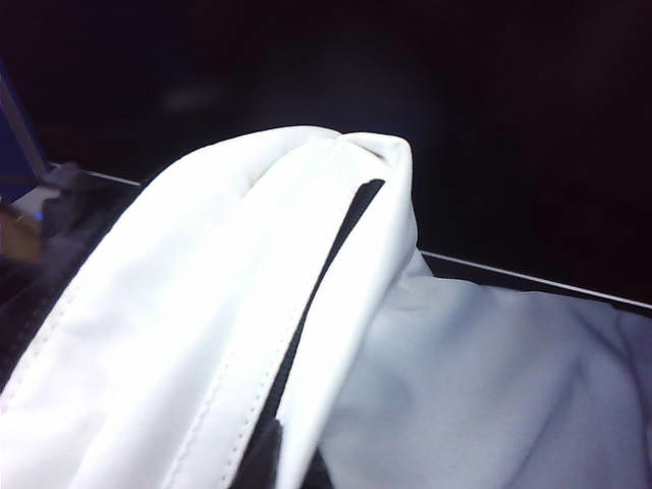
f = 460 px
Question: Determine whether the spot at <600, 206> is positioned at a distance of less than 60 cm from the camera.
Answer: Yes.

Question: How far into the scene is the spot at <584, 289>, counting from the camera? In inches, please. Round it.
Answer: About 13 in.

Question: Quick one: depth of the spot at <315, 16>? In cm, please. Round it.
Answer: About 27 cm.

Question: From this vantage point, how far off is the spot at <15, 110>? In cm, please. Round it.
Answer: About 42 cm.

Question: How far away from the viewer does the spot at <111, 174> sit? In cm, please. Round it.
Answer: About 43 cm.

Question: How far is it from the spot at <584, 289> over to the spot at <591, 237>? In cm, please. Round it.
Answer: About 5 cm.

